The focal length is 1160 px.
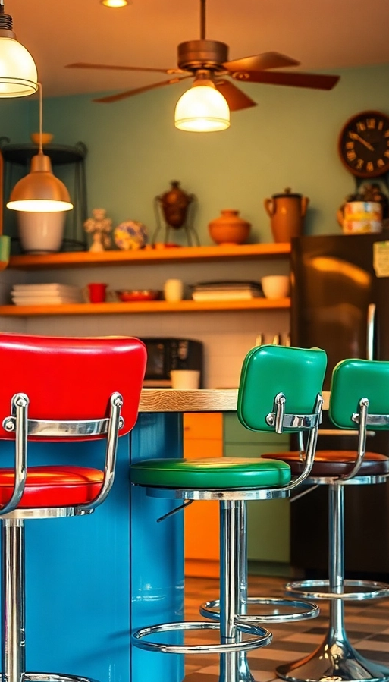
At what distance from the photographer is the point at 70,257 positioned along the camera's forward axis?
664 cm

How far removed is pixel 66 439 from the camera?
2.18m

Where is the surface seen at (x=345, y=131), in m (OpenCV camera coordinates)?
(0.80, -1.11, 6.29)

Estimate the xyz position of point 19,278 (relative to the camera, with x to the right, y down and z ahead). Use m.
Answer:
(-1.07, -0.38, 7.10)

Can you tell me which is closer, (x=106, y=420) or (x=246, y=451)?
(x=106, y=420)

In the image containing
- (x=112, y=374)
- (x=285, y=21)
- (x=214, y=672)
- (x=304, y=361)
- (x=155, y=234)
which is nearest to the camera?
(x=112, y=374)

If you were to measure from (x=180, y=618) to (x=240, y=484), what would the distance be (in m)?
0.63

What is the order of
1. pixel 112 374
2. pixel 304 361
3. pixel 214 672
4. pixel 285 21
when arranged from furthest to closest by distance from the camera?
pixel 285 21 > pixel 214 672 > pixel 304 361 > pixel 112 374

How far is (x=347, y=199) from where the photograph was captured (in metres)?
6.08

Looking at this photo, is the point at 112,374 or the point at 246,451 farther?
the point at 246,451

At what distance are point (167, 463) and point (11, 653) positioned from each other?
74cm

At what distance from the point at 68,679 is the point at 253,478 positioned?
27.5 inches

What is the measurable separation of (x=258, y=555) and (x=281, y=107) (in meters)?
2.44

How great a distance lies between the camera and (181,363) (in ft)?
20.9

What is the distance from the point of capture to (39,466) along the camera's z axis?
2.58 metres

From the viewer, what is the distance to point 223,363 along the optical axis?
6.53 meters

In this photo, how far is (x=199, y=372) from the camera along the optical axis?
6414 millimetres

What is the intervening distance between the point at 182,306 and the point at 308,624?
2.15 metres

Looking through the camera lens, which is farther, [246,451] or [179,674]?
[246,451]

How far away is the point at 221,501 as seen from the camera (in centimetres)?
296

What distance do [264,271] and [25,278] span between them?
157cm

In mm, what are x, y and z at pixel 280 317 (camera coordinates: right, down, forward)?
(472, -128, 6443)

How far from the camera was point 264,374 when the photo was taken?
280 cm
